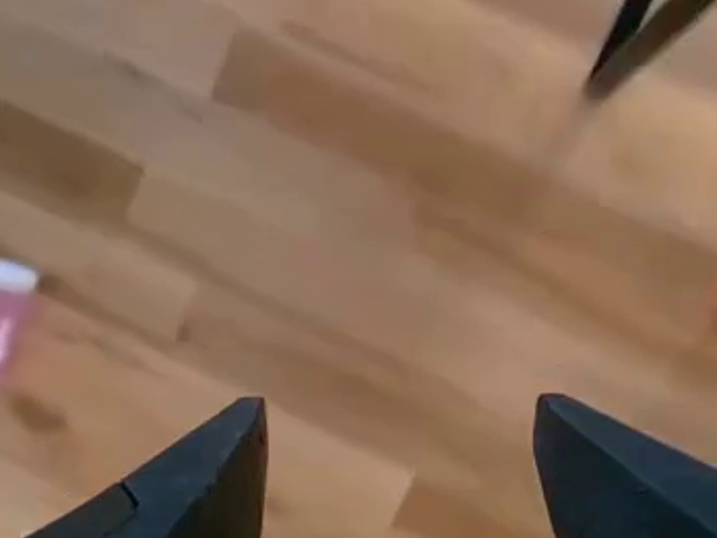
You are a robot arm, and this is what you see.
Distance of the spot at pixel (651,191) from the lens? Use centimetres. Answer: It's about 32.3 cm away.
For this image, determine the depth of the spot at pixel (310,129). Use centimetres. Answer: I'd say 33.8 cm.
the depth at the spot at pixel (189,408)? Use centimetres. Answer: Approximately 35.2 cm.
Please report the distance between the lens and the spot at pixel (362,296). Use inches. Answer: 13.4 in from the camera.
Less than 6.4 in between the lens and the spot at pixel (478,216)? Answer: No
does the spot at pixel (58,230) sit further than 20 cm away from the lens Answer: Yes
